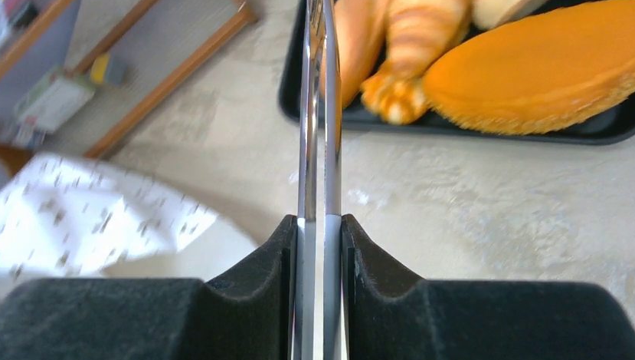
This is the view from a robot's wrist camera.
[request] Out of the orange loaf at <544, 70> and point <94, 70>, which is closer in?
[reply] The orange loaf at <544, 70>
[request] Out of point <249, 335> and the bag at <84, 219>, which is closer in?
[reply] Point <249, 335>
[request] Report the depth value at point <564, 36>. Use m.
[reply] 0.249 m
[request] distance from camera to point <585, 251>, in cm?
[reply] 26.5 cm
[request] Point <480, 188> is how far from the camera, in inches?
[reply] 12.1 in
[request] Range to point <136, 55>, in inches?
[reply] 21.4 in
